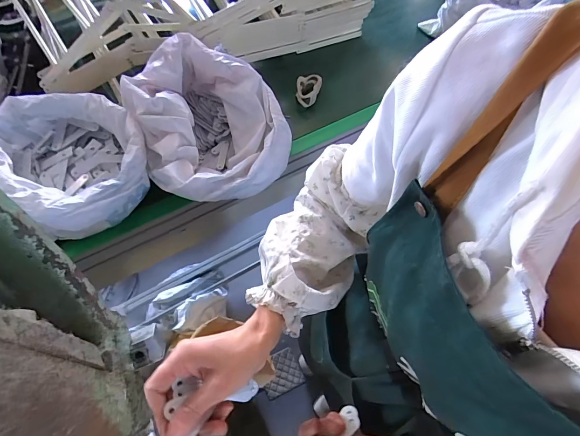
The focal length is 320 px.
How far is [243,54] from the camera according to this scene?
95.0 cm

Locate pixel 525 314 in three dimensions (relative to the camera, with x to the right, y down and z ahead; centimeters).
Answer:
(12.7, 5.2, 17.5)

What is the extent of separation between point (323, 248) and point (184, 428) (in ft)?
0.74

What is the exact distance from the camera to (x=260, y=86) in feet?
2.35

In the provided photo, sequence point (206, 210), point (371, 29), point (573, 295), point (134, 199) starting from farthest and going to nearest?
point (371, 29) > point (206, 210) > point (134, 199) > point (573, 295)

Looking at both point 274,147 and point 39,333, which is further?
point 274,147

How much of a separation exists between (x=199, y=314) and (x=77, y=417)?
48.00 inches

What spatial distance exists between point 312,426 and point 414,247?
232 millimetres

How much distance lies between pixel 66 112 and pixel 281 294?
24.46 inches

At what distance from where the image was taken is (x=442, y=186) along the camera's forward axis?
0.21 meters

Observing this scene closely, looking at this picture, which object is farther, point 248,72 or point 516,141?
point 248,72

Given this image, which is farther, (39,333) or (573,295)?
(573,295)

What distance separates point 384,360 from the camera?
40.9 cm

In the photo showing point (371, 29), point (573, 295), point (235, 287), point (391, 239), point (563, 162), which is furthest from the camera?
point (235, 287)

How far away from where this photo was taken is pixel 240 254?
144.1 cm

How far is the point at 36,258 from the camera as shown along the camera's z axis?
6.77 inches

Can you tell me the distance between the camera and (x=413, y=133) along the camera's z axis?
218mm

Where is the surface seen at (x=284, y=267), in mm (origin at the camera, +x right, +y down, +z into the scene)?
(-6, 52, 344)

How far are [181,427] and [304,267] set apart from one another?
19.1 cm

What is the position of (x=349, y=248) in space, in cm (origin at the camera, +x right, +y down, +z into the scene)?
(7.4, 3.8, 40.6)

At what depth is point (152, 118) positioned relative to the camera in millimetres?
644

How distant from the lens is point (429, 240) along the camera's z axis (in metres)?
0.22

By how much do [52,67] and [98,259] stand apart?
0.46 meters
